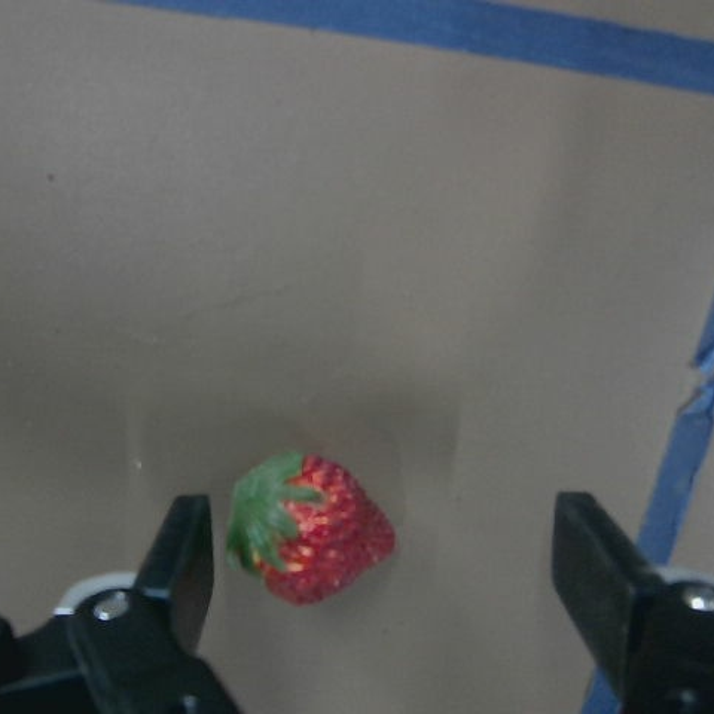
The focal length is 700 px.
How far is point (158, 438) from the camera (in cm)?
16.1
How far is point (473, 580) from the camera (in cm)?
17.4
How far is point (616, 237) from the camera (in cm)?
14.9
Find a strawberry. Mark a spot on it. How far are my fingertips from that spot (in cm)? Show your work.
Where the fingertips would meet: at (381, 523), depth ≈ 15.9 cm
Strawberry: at (305, 528), depth ≈ 14.2 cm
Forward = object depth - fingertip depth = 14.2 - 15.9 = -1.7 cm
Right of the fingertips ≈ -1.7 cm
Down from the fingertips ≈ -0.3 cm
Distance = sqrt(forward^2 + right^2 + down^2) = sqrt((-1.7)^2 + (-1.7)^2 + (-0.3)^2) = 2.4 cm
